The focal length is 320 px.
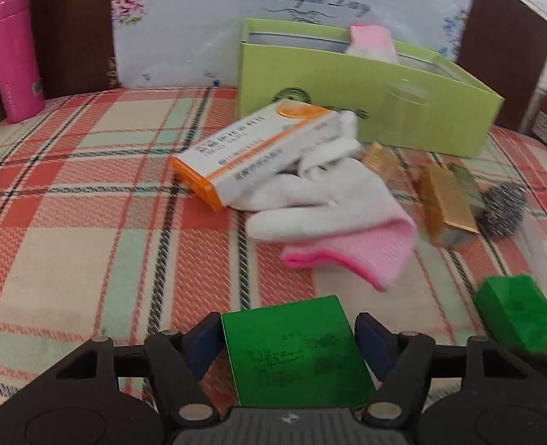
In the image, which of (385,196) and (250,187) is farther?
(250,187)

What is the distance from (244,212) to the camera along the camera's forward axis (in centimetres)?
22.3

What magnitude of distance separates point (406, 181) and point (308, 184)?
0.394 feet

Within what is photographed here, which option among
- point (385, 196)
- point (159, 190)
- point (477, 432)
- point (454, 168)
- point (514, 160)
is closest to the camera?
point (477, 432)

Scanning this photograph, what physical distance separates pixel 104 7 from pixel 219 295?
39.2 cm

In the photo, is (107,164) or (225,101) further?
(225,101)

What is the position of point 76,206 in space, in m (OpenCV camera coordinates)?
(-0.149, -0.014, 0.209)

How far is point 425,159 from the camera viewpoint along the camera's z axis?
1.013ft

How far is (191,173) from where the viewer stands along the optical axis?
20.6cm

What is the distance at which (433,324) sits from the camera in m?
0.170

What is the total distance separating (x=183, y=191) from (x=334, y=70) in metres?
0.162

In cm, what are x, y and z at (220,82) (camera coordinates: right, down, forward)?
(-7.4, -19.1, 40.3)

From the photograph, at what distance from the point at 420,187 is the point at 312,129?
0.379 ft

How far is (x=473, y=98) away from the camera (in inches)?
10.47

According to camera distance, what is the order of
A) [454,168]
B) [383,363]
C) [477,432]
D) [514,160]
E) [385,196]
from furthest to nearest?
[514,160] → [454,168] → [385,196] → [383,363] → [477,432]

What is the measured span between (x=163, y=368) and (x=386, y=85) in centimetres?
28.1

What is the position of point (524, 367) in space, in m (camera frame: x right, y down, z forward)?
(0.072, 0.041, 0.063)

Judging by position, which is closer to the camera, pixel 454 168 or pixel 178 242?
pixel 178 242

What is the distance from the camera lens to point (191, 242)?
0.656 ft

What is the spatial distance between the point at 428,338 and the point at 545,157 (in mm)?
532

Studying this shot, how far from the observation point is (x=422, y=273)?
0.653 ft

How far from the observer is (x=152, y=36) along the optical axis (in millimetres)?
342

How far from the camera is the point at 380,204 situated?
6.58 inches
